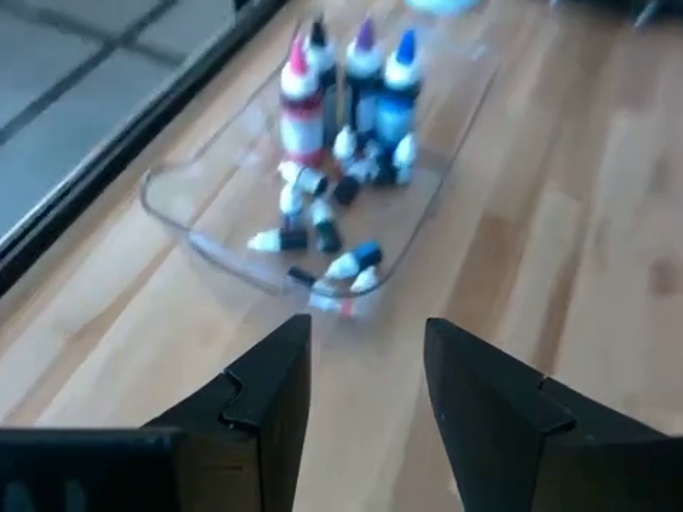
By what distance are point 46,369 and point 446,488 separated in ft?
0.947

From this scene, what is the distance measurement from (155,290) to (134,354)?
5.4 centimetres

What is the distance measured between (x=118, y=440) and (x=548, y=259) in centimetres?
40.1

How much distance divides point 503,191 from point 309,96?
19.7cm

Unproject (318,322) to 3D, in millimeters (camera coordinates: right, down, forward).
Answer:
(-18, 51, 352)

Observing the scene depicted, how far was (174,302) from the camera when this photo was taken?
35.8 cm

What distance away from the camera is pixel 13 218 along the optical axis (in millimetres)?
1463

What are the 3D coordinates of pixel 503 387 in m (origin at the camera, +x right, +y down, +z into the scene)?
(0.025, 0.020, 0.072)

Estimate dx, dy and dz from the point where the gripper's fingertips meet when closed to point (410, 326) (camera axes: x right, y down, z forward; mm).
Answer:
(44, 34, 242)

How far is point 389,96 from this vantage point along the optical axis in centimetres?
38.3

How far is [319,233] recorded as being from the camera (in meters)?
0.389

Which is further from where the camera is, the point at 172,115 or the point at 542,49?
the point at 542,49

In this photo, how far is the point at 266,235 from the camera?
384 mm

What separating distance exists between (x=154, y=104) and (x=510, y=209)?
14.15 inches

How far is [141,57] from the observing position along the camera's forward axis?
1966 mm

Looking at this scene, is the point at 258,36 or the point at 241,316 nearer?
the point at 241,316

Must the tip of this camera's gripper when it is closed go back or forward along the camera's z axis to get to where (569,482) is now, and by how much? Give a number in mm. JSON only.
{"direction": "back", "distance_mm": 55}

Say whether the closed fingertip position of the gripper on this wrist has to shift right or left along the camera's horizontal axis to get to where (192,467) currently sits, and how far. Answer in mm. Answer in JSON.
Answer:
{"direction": "left", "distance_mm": 20}

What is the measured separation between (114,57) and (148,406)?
6.840 ft

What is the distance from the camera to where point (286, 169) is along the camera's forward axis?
433 millimetres

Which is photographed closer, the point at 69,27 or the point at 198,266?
the point at 198,266

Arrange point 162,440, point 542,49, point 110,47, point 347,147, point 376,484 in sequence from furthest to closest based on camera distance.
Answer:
point 110,47 > point 542,49 > point 347,147 > point 376,484 > point 162,440

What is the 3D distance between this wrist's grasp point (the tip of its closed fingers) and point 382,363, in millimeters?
233

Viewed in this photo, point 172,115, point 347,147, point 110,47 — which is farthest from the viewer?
point 110,47

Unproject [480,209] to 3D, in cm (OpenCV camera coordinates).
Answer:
(12.4, -4.1, 41.5)

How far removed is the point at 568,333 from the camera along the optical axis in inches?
13.79

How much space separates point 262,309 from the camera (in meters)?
0.357
